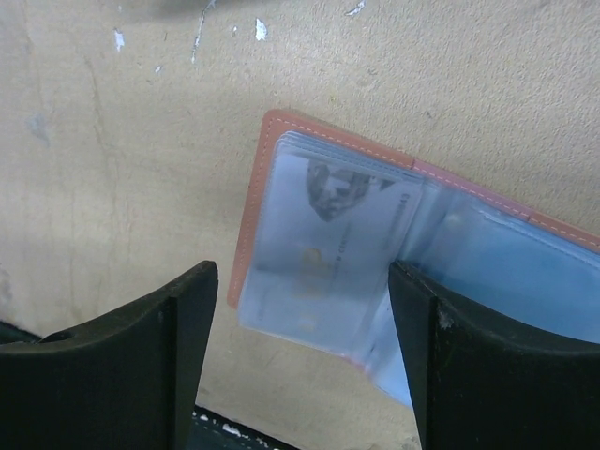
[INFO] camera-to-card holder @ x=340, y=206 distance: 14.0 cm.
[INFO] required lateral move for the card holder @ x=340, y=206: Right.
